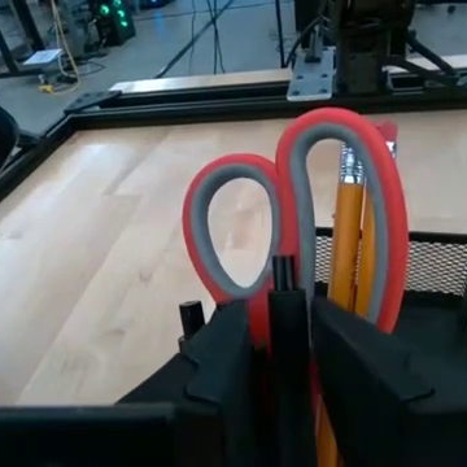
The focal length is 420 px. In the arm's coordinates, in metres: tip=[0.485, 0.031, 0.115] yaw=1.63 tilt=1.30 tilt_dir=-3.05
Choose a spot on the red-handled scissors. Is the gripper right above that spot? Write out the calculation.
Red-handled scissors: at (305, 208)
Going straight down, the gripper lands at: (275, 311)
Gap right in the image ≈ 0.011 m
Gap up in the image ≈ 0.010 m
Image right, in the arm's axes = (cos(yaw), sin(yaw)) = (cos(1.63), sin(1.63)) = (-0.059, 0.998)
Image up, in the arm's axes = (-sin(yaw), cos(yaw)) = (-0.998, -0.059)
Move = gap right · image right + gap up · image up = 0.011 · (-0.059, 0.998) + 0.010 · (-0.998, -0.059) = (-0.011, 0.010) m
Target = tip + move = (0.485, 0.031) + (-0.011, 0.010) = (0.474, 0.041) m
Length of the move = √((-0.011)² + 0.010²) = 0.015 m
Lined up (within 0.02 m)? 0.015 < 0.02, so yes
